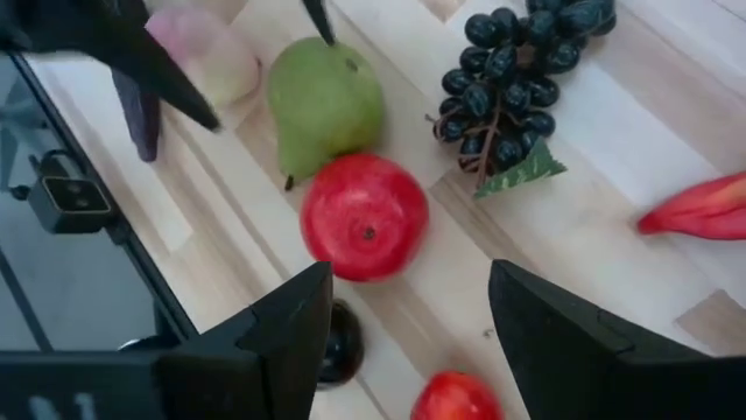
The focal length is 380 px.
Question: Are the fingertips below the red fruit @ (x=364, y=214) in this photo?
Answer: Yes.

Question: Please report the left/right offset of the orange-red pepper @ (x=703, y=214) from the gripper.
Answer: Right by 15.9 cm.

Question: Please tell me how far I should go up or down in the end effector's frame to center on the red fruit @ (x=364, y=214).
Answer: Down by 2.1 cm.

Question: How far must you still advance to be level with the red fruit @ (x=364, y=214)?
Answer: 10.4 cm.

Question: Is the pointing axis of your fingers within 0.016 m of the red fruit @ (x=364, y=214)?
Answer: No.

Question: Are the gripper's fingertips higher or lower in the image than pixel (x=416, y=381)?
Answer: Higher.

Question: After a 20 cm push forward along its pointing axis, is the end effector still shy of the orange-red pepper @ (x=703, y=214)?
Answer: No.

